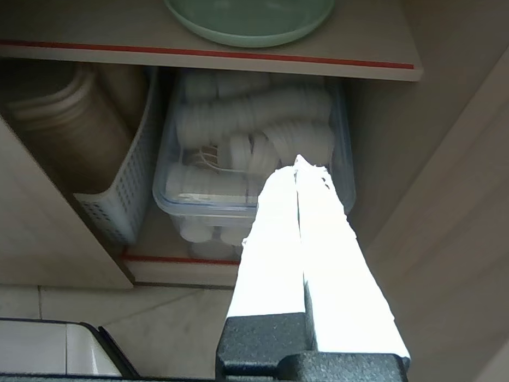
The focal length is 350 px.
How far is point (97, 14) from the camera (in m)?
0.40
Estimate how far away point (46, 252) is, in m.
0.53
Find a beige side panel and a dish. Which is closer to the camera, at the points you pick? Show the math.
Beige side panel: pixel (490, 215), depth ≈ 25.8 cm
Dish: pixel (250, 18), depth ≈ 40.4 cm
Comparison: 25.8 < 40.4
Closer: beige side panel
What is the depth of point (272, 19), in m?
0.40
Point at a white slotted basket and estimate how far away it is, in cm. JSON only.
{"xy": [121, 177], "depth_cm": 57.0}
